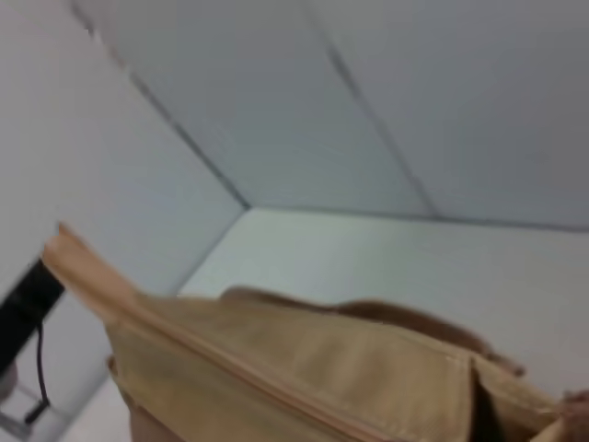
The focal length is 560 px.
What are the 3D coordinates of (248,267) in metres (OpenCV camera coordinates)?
(-0.073, 0.064, 0.788)

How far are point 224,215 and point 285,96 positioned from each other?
0.36 meters

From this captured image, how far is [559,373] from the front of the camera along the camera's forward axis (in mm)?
400

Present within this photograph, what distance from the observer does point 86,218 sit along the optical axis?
79.3 centimetres

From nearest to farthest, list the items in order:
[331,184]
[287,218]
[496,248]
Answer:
[496,248], [331,184], [287,218]

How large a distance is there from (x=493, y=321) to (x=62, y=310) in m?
0.59

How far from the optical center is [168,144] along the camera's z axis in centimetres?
85.8

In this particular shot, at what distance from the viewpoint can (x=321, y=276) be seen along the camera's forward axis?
0.66 m

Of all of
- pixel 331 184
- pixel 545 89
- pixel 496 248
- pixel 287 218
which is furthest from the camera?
pixel 287 218

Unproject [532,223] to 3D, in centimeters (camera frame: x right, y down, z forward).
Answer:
(20.9, 0.1, 50.7)

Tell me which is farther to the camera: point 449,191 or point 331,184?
point 331,184

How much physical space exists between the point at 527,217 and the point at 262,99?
0.31 meters

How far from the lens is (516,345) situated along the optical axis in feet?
1.43

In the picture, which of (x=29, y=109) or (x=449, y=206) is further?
(x=29, y=109)

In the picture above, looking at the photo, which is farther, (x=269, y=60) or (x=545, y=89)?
(x=269, y=60)

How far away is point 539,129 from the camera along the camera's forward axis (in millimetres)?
421

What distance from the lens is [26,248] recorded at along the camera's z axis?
75.0 cm

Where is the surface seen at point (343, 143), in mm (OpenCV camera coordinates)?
(47, -86, 606)

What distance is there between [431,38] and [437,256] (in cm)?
22.7

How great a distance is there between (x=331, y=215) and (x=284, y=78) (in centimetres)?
23.0

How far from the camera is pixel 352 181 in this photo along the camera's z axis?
0.66 meters

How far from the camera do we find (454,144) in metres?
0.49

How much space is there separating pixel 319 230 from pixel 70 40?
42.4 centimetres
